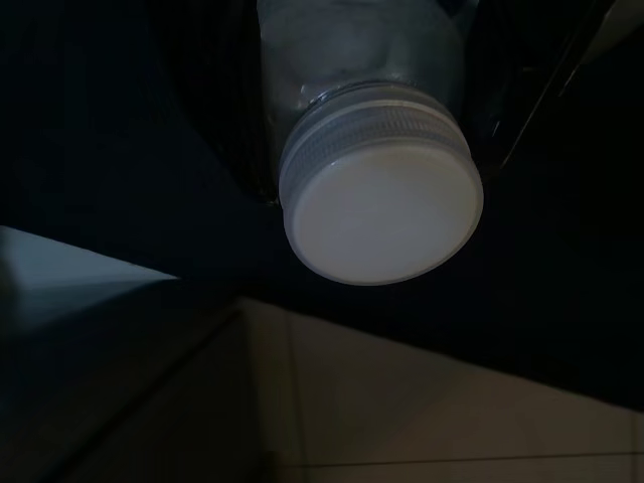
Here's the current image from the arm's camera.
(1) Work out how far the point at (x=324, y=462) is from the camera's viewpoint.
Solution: 79.0 cm.
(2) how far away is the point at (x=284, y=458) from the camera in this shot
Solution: 79.3 cm.
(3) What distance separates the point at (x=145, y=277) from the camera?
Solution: 71.4 cm.
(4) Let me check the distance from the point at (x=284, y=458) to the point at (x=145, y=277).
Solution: 44.6 cm.
